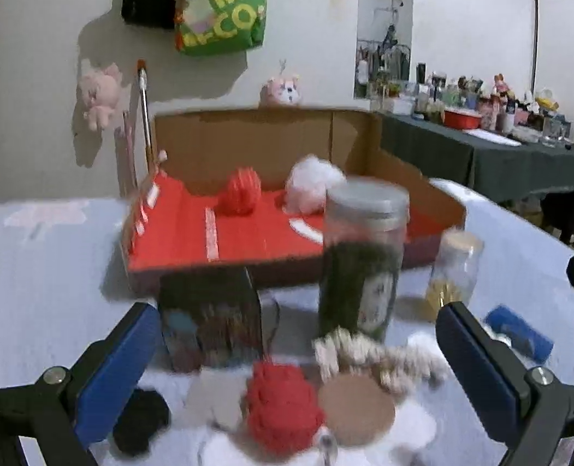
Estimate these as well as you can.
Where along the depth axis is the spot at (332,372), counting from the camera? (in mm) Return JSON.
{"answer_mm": 210}
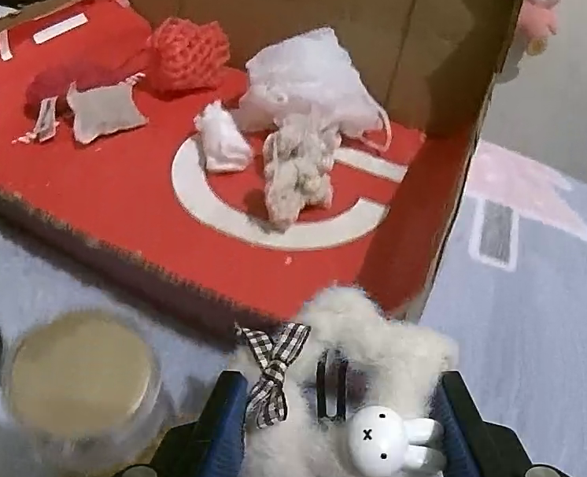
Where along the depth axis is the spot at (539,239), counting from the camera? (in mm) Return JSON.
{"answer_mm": 292}
